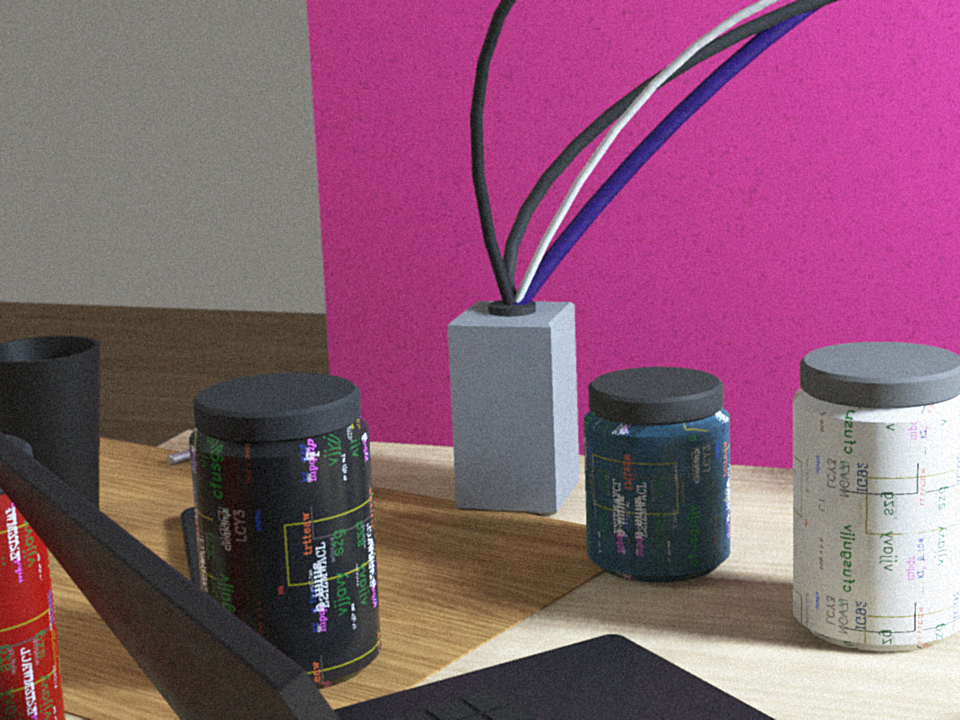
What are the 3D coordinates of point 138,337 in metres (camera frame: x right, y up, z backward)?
(-1.128, 0.074, -5.809)

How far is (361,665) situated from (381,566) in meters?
0.158

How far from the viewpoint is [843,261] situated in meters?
1.390

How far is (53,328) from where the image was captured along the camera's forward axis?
19.699 ft

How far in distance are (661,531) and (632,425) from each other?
0.060 meters

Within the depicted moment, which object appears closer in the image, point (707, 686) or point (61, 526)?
point (61, 526)

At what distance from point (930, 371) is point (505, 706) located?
0.844ft

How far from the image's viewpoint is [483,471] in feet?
3.559

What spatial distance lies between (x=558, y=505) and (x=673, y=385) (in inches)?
6.07

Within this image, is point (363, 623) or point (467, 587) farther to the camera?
point (467, 587)

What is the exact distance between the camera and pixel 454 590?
962 millimetres

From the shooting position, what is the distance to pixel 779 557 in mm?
996

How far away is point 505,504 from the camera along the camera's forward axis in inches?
42.77

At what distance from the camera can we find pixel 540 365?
1.059 meters

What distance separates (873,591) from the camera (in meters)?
0.849

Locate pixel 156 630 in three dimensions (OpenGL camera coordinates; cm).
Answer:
(-10.4, -8.7, -56.3)
